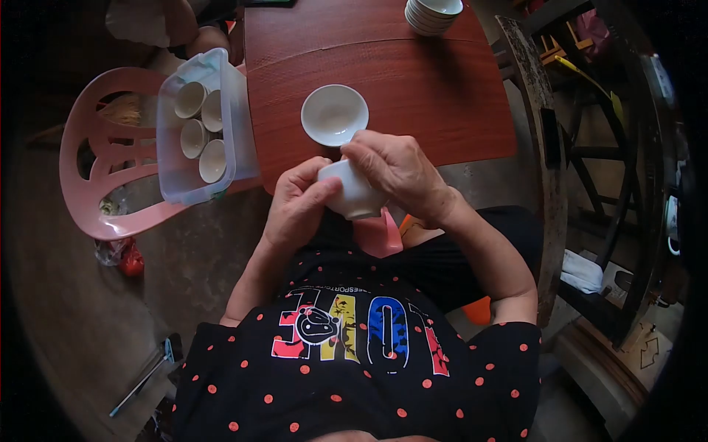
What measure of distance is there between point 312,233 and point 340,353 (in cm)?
14.7

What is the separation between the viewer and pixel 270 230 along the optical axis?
0.243 meters

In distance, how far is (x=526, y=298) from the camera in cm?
23.1

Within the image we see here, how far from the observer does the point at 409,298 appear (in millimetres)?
295

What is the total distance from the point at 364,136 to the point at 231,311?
0.321m

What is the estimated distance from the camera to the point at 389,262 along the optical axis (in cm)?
41.1

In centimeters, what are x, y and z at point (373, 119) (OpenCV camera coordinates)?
(4.6, -18.9, 41.2)

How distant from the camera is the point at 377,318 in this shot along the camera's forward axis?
25.3 cm

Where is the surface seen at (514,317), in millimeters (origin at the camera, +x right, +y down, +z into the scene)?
(209, 128, 211)

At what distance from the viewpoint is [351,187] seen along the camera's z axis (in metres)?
0.222

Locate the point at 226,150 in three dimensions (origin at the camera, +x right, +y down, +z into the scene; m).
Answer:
(-0.226, -0.121, 0.357)

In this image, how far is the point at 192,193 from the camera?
14.57 inches

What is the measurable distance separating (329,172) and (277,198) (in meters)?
0.063

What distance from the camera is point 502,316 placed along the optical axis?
0.225 m

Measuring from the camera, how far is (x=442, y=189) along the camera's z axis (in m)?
0.211
